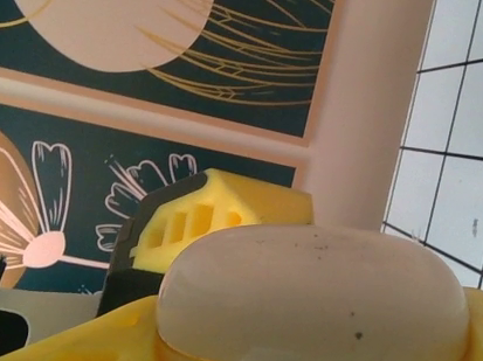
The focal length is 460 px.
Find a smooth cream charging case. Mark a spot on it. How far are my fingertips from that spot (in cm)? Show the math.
Where the fingertips would meet: pixel (309, 322), depth ≈ 9.3 cm
Smooth cream charging case: pixel (292, 325), depth ≈ 6.8 cm
Forward = object depth - fingertip depth = 6.8 - 9.3 = -2.5 cm
Right of the fingertips ≈ -0.3 cm
Down from the fingertips ≈ -0.9 cm
Straight-line distance = √(forward² + right² + down²) = √((-2.5)² + (-0.3)² + (-0.9)²) = 2.7 cm
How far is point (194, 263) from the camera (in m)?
0.077
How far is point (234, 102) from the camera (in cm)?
62.9
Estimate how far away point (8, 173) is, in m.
0.565
